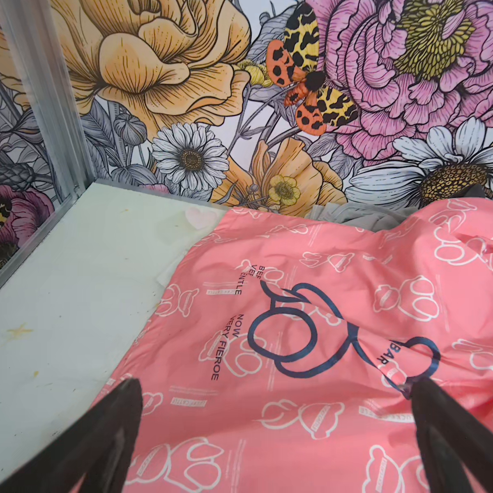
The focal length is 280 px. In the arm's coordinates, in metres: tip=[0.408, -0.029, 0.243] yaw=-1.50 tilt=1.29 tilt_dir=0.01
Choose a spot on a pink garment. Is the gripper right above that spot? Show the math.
Pink garment: pixel (305, 315)
Where the gripper would land: (231, 480)
Error right in the picture ≈ 0.053 m
Error up in the picture ≈ 0.107 m
Picture right, in the arm's axes = (cos(yaw), sin(yaw)) = (cos(-1.50), sin(-1.50)) = (0.071, -0.997)
Picture up, in the arm's axes = (-sin(yaw), cos(yaw)) = (0.997, 0.071)
Move = error right · picture right + error up · picture up = 0.053 · (0.071, -0.997) + 0.107 · (0.997, 0.071) = (0.110, -0.045) m
Goal = tip + move = (0.408, -0.029) + (0.110, -0.045) = (0.518, -0.074) m
Distance to move = √(0.110² + (-0.045)²) = 0.119 m
Lined up (within 0.02 m)? 0.119 ≥ 0.02, so no
